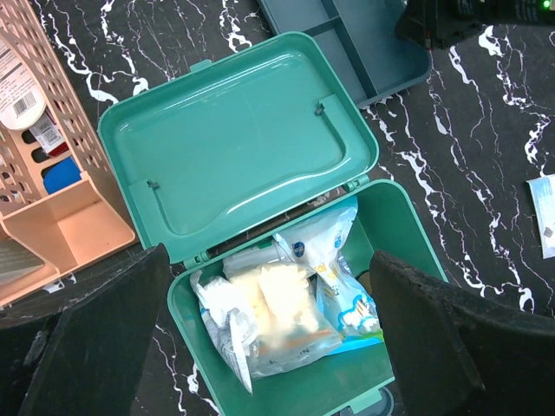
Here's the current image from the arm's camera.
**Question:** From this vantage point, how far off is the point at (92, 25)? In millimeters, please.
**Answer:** Approximately 389 millimeters

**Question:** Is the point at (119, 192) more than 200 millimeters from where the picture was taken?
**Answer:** Yes

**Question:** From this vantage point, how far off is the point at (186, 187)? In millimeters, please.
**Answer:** Approximately 304 millimeters

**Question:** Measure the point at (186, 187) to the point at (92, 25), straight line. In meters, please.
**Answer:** Approximately 0.249 meters

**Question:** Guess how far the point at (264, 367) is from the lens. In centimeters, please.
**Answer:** Approximately 33.0 centimeters

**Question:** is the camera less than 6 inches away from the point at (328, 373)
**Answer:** No

